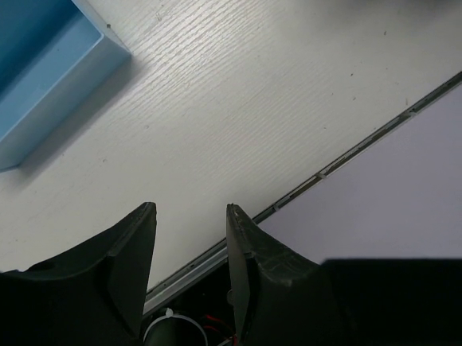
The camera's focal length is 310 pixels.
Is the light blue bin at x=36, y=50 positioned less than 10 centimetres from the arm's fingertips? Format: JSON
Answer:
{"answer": false}
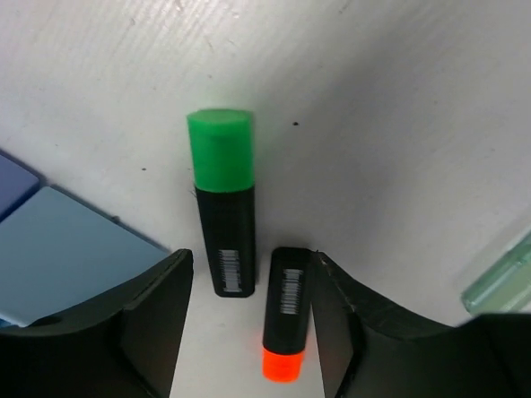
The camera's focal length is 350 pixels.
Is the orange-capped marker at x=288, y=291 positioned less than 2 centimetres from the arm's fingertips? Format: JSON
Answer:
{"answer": false}
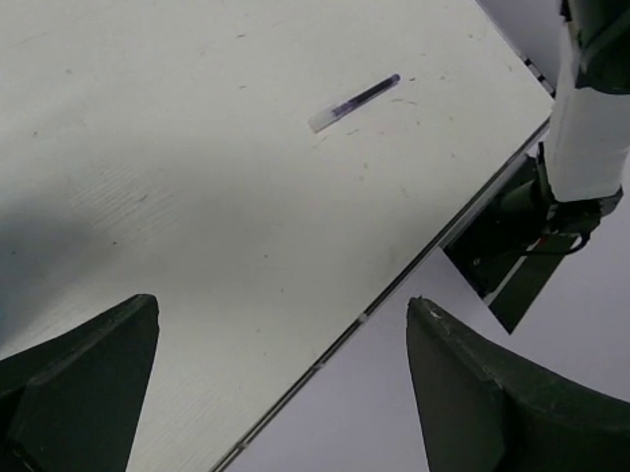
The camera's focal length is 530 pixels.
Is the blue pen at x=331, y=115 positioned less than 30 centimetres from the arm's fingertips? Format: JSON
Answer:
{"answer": false}
